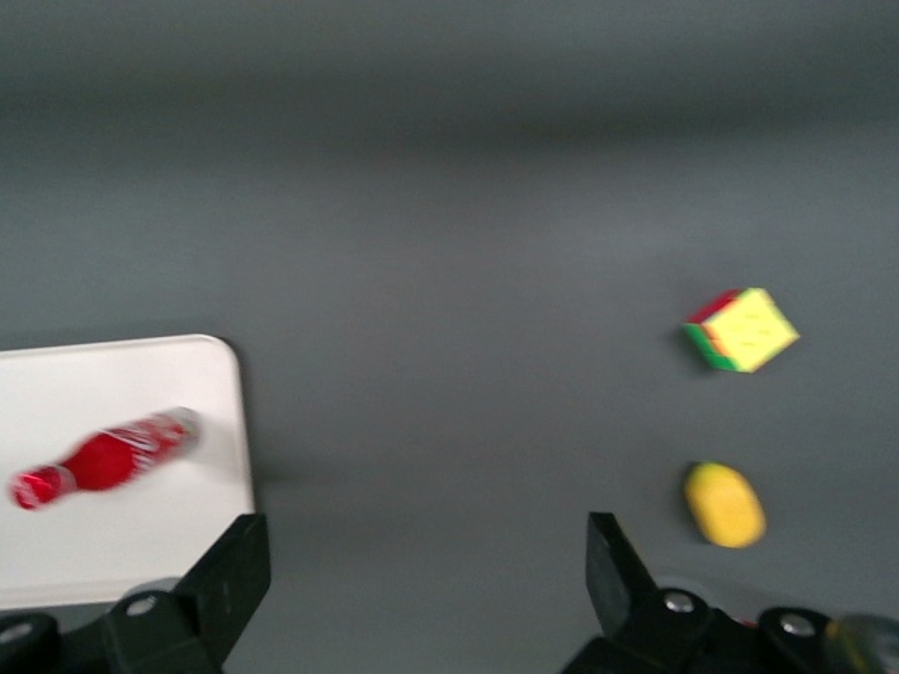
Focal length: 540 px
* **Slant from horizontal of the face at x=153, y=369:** 1°
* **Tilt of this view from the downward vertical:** 3°
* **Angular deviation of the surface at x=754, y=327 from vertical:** 88°
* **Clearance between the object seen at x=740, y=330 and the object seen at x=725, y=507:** 0.088 m
